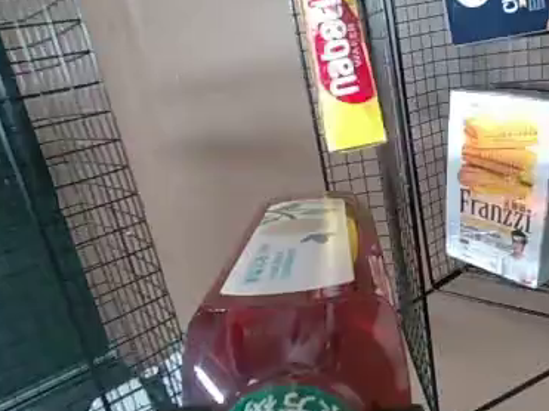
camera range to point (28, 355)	173 cm
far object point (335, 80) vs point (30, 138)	point (30, 138)
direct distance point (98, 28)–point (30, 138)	65 cm
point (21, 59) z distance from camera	153 cm
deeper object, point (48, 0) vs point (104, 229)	point (104, 229)
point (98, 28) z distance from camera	111 cm
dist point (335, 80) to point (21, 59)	139 cm
